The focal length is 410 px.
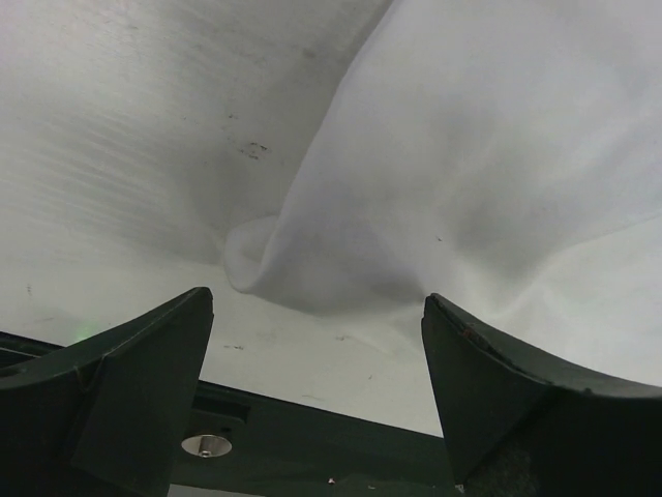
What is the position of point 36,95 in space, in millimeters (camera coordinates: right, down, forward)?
(-86, -46, 118)

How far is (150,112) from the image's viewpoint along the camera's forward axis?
12.3cm

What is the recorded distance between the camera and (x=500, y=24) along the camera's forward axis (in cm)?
11.0

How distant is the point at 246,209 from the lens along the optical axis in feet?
0.483

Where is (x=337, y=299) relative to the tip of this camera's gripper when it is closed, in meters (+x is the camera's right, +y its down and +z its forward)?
(0.009, 0.003, 0.029)

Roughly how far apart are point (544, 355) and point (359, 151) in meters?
0.081

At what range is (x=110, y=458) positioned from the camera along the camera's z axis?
0.082 m

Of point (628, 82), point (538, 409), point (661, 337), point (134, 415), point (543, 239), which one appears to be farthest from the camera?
point (661, 337)

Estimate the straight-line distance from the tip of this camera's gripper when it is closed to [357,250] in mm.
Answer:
27

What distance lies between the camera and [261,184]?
0.141 meters

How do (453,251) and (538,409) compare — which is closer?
(538,409)

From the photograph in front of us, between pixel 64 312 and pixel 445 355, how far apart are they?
164mm

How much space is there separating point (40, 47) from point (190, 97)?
0.040 m

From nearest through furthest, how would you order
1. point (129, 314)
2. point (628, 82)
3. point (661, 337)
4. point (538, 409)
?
point (538, 409) → point (628, 82) → point (129, 314) → point (661, 337)

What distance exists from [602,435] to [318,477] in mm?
300

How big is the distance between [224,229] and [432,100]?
0.280ft

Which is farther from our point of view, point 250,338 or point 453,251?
point 250,338

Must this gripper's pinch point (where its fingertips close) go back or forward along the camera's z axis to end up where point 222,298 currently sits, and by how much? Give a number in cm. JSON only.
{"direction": "forward", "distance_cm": 2.8}

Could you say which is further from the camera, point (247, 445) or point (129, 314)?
point (247, 445)

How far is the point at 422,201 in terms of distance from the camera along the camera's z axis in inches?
5.81

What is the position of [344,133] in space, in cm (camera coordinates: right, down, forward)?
(0.5, -3.8, 13.0)

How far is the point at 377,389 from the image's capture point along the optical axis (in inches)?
9.04

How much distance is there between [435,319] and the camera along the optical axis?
0.414 ft

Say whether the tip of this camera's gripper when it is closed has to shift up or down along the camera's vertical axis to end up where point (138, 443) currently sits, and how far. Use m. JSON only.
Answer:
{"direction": "down", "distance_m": 0.027}

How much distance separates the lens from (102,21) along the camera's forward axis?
0.349 ft

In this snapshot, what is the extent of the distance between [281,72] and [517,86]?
0.232 feet

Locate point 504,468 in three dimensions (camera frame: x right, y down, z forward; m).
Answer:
(0.033, 0.041, 0.076)
